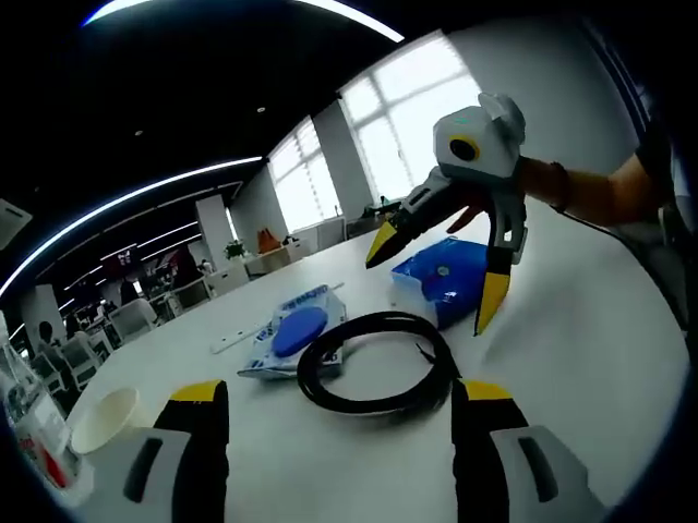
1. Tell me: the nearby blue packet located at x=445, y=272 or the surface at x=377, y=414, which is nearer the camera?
surface at x=377, y=414
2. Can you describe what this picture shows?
A wide-angle view from a gripper shows a white table with a coil of black cable, packets and a cup, while a person's arm is behind another gripper in an office.
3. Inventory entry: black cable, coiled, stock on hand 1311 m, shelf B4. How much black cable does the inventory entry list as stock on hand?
The entry lists 1311 m of black cable.
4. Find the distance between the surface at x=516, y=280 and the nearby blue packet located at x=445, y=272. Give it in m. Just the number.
0.12
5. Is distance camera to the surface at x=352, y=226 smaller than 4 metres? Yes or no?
Yes
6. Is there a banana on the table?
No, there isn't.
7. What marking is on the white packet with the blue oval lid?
It has blue printed markings on a white background.
